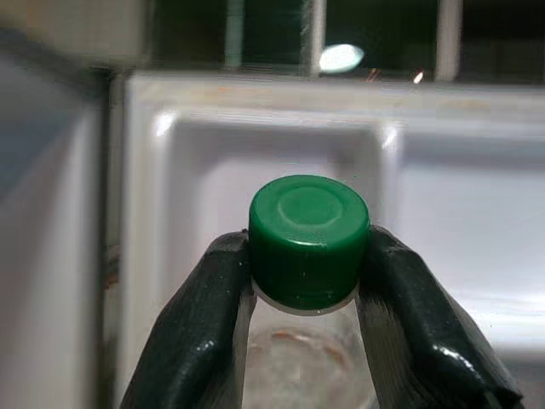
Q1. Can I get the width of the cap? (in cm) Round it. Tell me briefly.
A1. That'd be about 3 centimeters.

